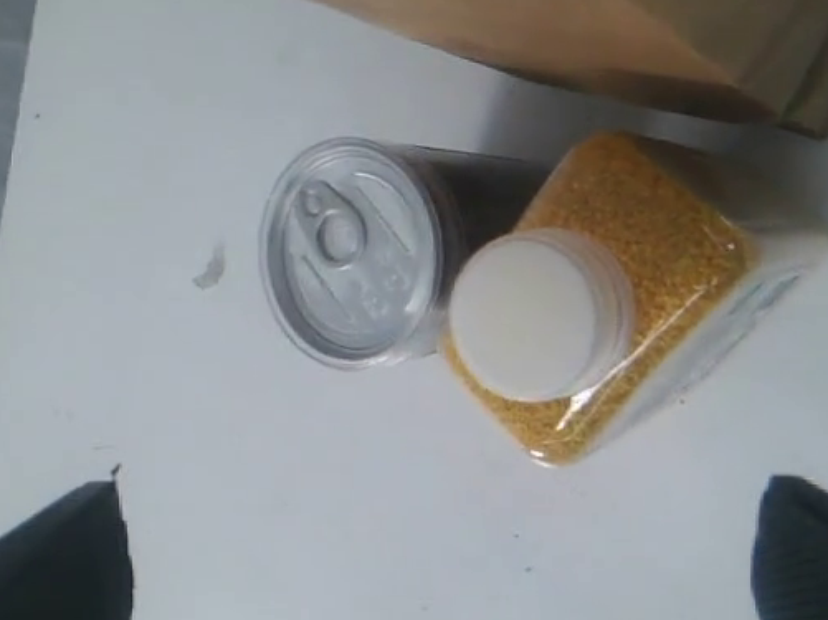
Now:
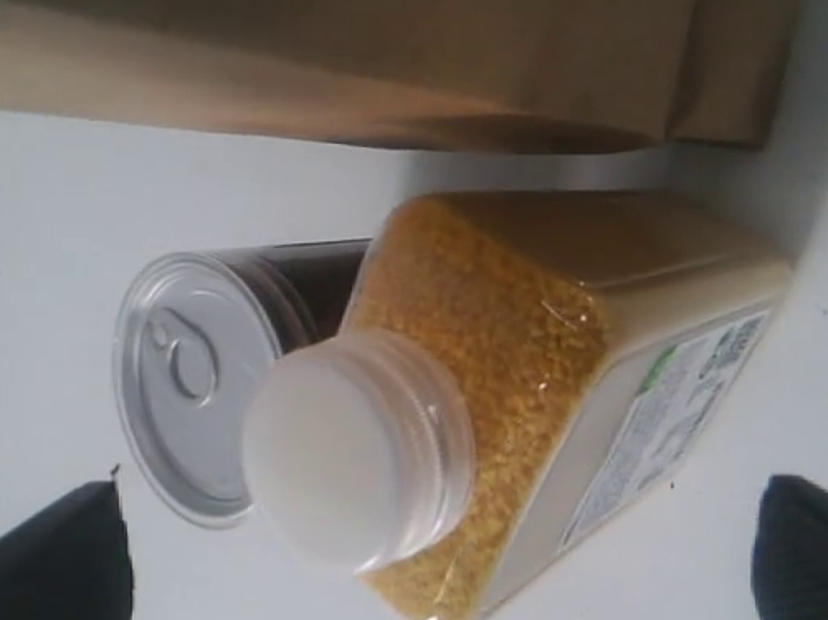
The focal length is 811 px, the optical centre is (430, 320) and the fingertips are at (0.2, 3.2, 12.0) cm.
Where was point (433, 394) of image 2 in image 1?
[617, 282]
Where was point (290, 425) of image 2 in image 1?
[503, 287]
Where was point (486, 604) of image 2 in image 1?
[591, 446]
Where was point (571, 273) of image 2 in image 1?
[723, 211]
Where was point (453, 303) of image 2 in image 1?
[626, 219]
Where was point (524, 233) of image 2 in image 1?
[684, 175]
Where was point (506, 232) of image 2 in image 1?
[677, 171]
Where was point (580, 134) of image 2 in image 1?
[727, 103]
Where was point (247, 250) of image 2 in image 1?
[398, 146]
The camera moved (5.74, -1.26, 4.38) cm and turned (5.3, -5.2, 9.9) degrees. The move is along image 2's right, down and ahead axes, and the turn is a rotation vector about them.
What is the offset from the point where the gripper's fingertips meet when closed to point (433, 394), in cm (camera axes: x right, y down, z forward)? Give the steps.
Same point in image 1: (617, 282)
Lens distortion: small
With the camera's turn undone = (617, 282) rotated by (-5.3, 5.2, -9.9) degrees = (693, 318)
Disparity in x = 693 - 433 = 260 px
Pixels from centre = 693 - 430 = 263 px
Depth = (focal length * move right - pixels from centre * move ahead) / disparity = (811 * 5.74 - 263 * 4.38) / 260 = (4655.14 - 1151.94) / 260 = 3503.2 / 260 = 13.5 cm
Right of the camera = (x - centre x) * depth / focal length = (433 - 430) * 13.5 / 811 = 0.0 cm
Down from the camera = (y - centre y) * depth / focal length = (394 - 320) * 13.5 / 811 = 1.2 cm
From the fingertips = (right, down, depth) - fingertips = (0.0, 1.2, 13.5) - (0.2, 3.2, 12.0) = (-0.2, -2.0, 1.5) cm
Would the fingertips close on that exact spot? no
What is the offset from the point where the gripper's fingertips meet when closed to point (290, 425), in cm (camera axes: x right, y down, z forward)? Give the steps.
Same point in image 1: (503, 287)
Lens distortion: small
With the camera's turn undone = (503, 287) rotated by (-5.3, 5.2, -9.9) degrees = (577, 343)
Disparity in x = 577 - 290 = 287 px
Pixels from centre = 577 - 430 = 147 px
Depth = (focal length * move right - pixels from centre * move ahead) / disparity = (811 * 5.74 - 147 * 4.38) / 287 = (4655.14 - 643.86) / 287 = 4011.28 / 287 = 14.0 cm
Right of the camera = (x - centre x) * depth / focal length = (290 - 430) * 14.0 / 811 = -2.4 cm
Down from the camera = (y - centre y) * depth / focal length = (425 - 320) * 14.0 / 811 = 1.8 cm
From the fingertips = (right, down, depth) - fingertips = (-2.4, 1.8, 14.0) - (0.2, 3.2, 12.0) = (-2.6, -1.4, 2.0) cm
Would the fingertips close on that exact spot? no
